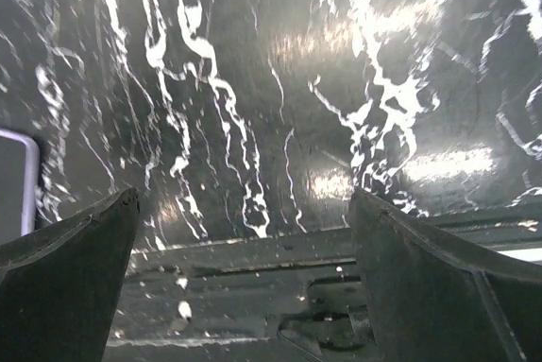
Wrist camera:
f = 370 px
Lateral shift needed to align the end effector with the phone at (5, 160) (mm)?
260 mm to the left
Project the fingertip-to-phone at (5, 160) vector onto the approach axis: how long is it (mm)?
167 mm
